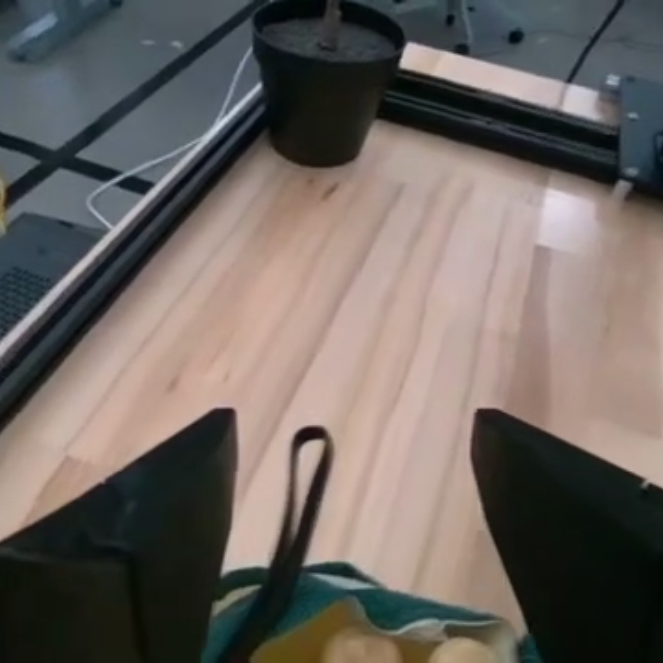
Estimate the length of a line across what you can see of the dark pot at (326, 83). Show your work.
Real size: about 9.6 cm
Opposite edges: (264, 83), (389, 83)
Size in the image = 389 - 264 = 125 px
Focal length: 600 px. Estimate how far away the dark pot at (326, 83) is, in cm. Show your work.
Distance from the camera = focal length * real size / size in the image = 600 * 9.6 / 125 = 46.1 cm
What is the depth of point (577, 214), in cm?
49.3
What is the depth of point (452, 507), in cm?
30.9
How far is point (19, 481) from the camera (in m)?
0.29
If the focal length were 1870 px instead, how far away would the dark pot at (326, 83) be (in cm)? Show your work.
Distance from the camera = focal length * real size / size in the image = 1870 * 9.6 / 125 = 143.6 cm
